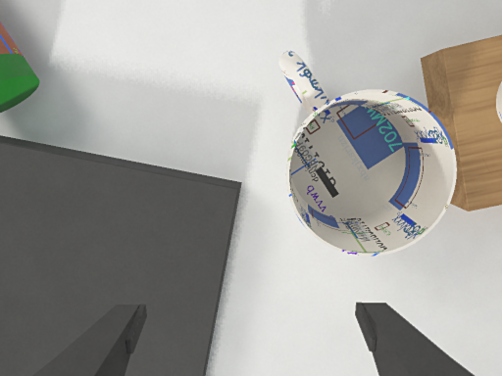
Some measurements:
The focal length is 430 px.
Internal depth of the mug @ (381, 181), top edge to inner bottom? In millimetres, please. 64mm
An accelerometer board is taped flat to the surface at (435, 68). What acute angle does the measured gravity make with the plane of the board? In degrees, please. 0°
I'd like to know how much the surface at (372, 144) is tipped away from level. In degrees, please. 0°
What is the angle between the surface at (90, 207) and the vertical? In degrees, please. 90°
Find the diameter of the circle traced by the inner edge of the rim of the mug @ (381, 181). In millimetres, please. 81mm
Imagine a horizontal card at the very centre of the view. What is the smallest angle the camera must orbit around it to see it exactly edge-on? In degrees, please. 81°
